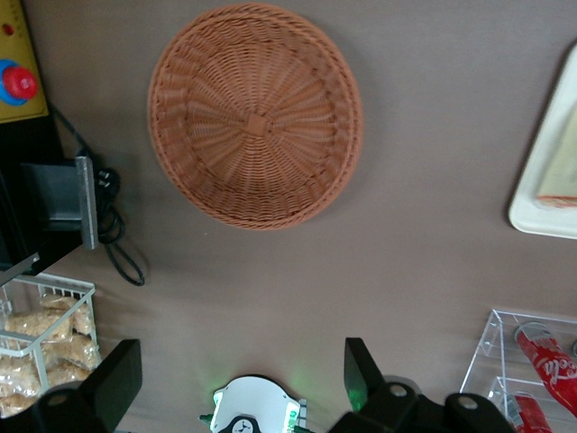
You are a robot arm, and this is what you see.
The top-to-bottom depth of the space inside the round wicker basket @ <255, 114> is 5 cm.
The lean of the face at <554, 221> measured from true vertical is 89 deg.
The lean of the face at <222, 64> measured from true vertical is 83 deg.
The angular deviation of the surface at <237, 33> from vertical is 35 deg.
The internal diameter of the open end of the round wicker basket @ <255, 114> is 27 cm.
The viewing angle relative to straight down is 25 deg.
